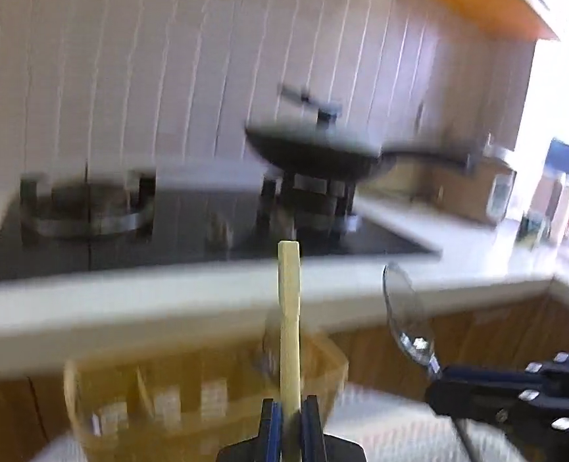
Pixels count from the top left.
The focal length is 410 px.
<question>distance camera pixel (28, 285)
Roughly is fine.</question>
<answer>It's 36 cm away.</answer>
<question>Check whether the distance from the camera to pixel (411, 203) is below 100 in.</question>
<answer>yes</answer>
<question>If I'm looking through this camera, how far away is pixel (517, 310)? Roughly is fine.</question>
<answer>Looks like 80 cm.</answer>
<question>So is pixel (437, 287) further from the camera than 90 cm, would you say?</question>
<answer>no</answer>
